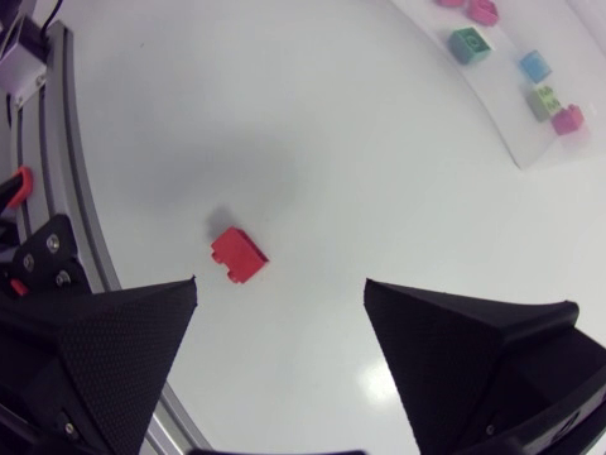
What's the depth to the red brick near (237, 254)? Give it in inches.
The red brick near (237, 254) sits about 6.8 in away.
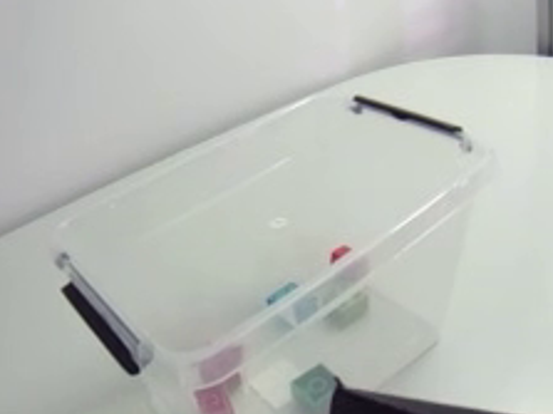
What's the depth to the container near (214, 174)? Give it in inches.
The container near (214, 174) sits about 17.4 in away.
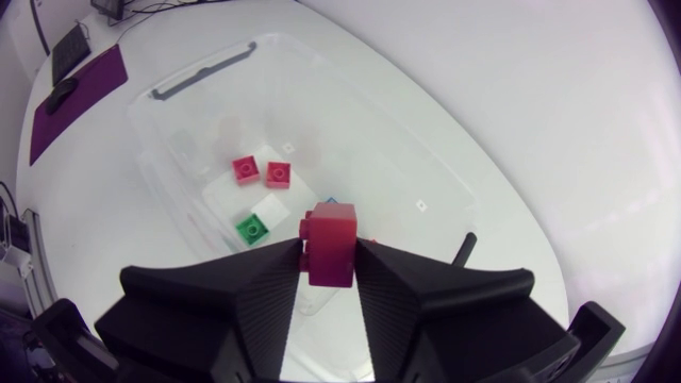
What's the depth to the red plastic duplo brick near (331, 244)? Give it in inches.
The red plastic duplo brick near (331, 244) sits about 3.9 in away.
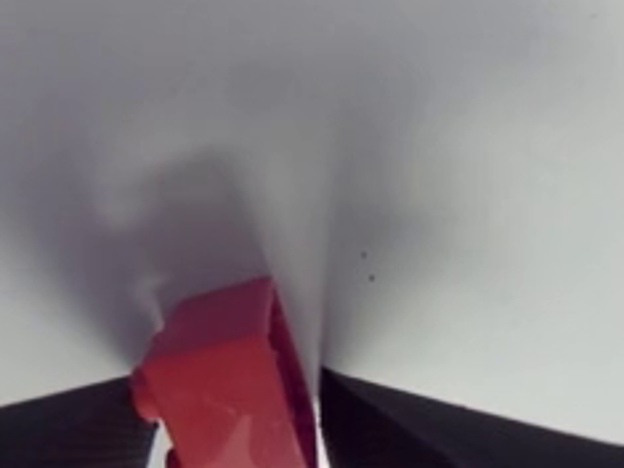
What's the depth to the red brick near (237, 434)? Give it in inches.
The red brick near (237, 434) sits about 3.4 in away.
